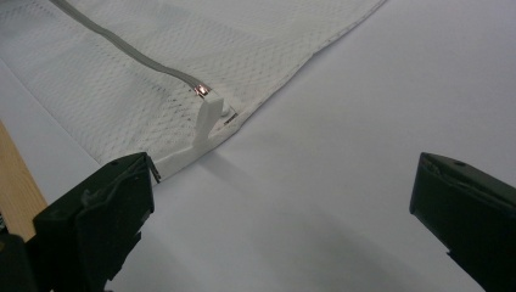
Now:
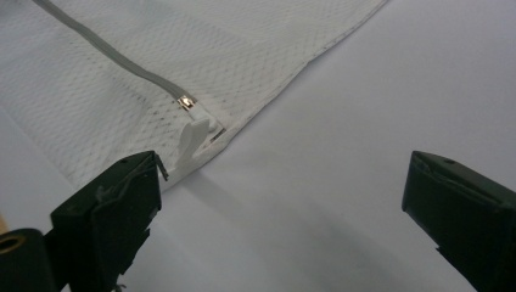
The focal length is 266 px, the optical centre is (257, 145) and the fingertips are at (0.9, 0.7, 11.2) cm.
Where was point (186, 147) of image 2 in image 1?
[203, 126]
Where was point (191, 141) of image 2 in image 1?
[207, 119]
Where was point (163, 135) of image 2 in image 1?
[182, 118]
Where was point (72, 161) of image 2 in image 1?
[100, 145]
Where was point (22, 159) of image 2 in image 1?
[57, 145]
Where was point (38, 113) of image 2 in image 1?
[70, 106]
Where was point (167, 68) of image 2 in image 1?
[184, 63]
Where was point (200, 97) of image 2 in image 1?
[214, 87]
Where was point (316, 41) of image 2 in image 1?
[320, 35]
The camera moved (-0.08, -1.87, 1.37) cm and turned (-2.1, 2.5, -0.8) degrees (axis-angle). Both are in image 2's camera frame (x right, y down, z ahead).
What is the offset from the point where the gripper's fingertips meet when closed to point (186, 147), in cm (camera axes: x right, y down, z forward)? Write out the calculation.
Match in image 1: (203, 126)
Lens distortion: small
Corrected for the turn = (203, 126) rotated by (2.1, -2.5, 0.8) degrees = (191, 115)
Shift in y = 115 - 147 = -32 px
Pixels from centre = 115 - 145 = -30 px
Depth = (focal length * move down - pixels from centre * move ahead) / shift = (266 * (-1.87) - (-30) * 1.37) / (-32) = (-497.42 - (-41.1)) / (-32) = -456.32 / (-32) = 14.3 cm
Right of the camera = (x - centre x) * depth / focal length = (186 - 257) * 14.3 / 266 = -3.8 cm
Down from the camera = (y - centre y) * depth / focal length = (147 - 145) * 14.3 / 266 = 0.1 cm
Offset = (right, down, depth) - fingertips = (-3.8, 0.1, 14.3) - (0.9, 0.7, 11.2) = (-4.7, -0.6, 3.1) cm
Between the fingers? no
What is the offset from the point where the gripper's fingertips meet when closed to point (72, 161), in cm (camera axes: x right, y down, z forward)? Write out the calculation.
Match in image 1: (100, 145)
Lens distortion: small
Corrected for the turn = (100, 145) rotated by (2.1, -2.5, 0.8) degrees = (84, 133)
Shift in y = 133 - 161 = -28 px
Pixels from centre = 133 - 145 = -12 px
Depth = (focal length * move down - pixels from centre * move ahead) / shift = (266 * (-1.87) - (-12) * 1.37) / (-28) = (-497.42 - (-16.44)) / (-28) = -480.98 / (-28) = 17.2 cm
Right of the camera = (x - centre x) * depth / focal length = (72 - 257) * 17.2 / 266 = -12.0 cm
Down from the camera = (y - centre y) * depth / focal length = (161 - 145) * 17.2 / 266 = 1.0 cm
Offset = (right, down, depth) - fingertips = (-12.0, 1.0, 17.2) - (0.9, 0.7, 11.2) = (-12.9, 0.3, 6.0) cm
Between the fingers? no
